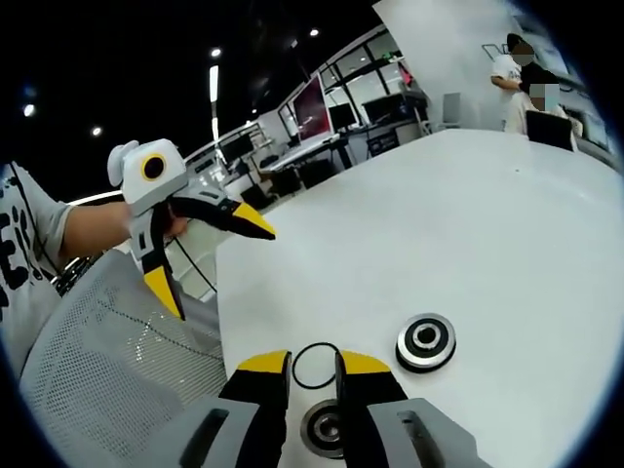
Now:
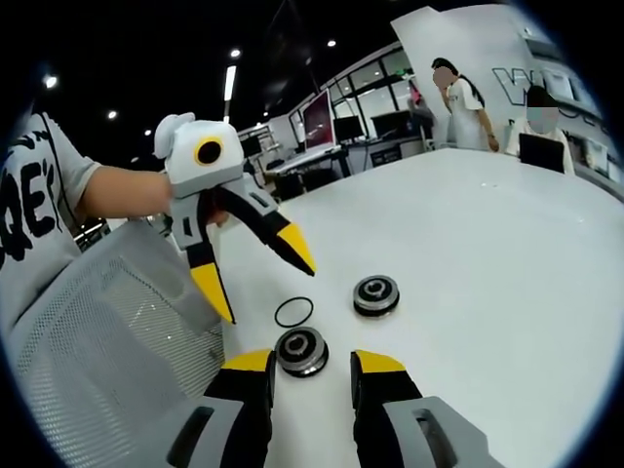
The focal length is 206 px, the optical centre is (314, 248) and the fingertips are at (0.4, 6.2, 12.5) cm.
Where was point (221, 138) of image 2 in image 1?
[162, 153]
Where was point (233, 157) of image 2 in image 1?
[176, 168]
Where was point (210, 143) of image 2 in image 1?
[152, 160]
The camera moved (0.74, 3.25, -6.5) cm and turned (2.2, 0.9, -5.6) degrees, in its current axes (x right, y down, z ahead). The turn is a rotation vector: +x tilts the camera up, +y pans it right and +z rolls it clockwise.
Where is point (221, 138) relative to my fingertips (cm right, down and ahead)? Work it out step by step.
Same point in image 1: (162, 153)
Lens distortion: too large to triangulate
Depth ~ 15.2 cm
Right of the camera ~ -8.2 cm
Down from the camera ~ -9.8 cm
Offset = (right, down, depth) - fingertips = (-8.2, -9.8, 15.2) - (0.4, 6.2, 12.5) = (-8.6, -16.0, 2.7) cm
Would the fingertips close on that exact spot? no
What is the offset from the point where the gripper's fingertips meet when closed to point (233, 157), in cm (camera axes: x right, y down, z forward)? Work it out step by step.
Same point in image 1: (176, 168)
Lens distortion: too large to triangulate
Depth ~ 16.9 cm
Right of the camera ~ -7.5 cm
Down from the camera ~ -8.5 cm
Offset = (right, down, depth) - fingertips = (-7.5, -8.5, 16.9) - (0.4, 6.2, 12.5) = (-7.9, -14.7, 4.4) cm
Would the fingertips close on that exact spot? no
